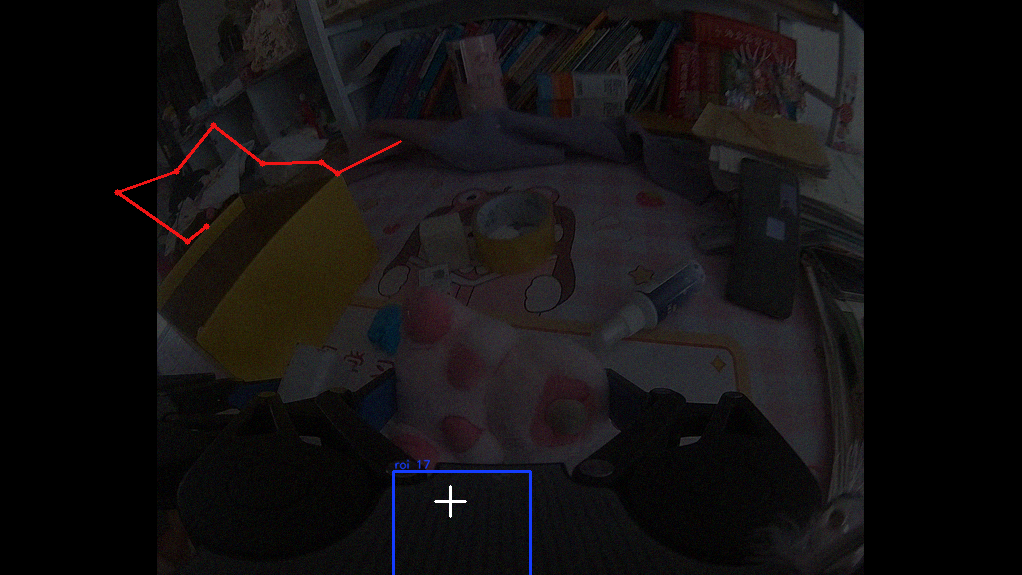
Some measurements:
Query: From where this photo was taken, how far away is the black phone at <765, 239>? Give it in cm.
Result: 24.0 cm.
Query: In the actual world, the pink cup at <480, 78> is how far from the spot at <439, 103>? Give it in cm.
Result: 16.5 cm.
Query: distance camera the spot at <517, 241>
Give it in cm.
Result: 29.8 cm.
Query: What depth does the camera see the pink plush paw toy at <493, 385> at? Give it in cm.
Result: 11.5 cm.
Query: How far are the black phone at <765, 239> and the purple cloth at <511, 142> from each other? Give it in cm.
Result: 36.3 cm.
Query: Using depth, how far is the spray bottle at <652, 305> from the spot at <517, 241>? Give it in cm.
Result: 13.2 cm.
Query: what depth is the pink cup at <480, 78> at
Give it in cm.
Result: 45.7 cm.
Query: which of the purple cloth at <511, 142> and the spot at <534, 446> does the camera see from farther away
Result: The purple cloth at <511, 142>.
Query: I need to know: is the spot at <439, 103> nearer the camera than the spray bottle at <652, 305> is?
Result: No.
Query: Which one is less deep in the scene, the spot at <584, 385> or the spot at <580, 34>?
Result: The spot at <584, 385>.
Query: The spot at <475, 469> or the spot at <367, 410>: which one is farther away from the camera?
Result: The spot at <367, 410>.
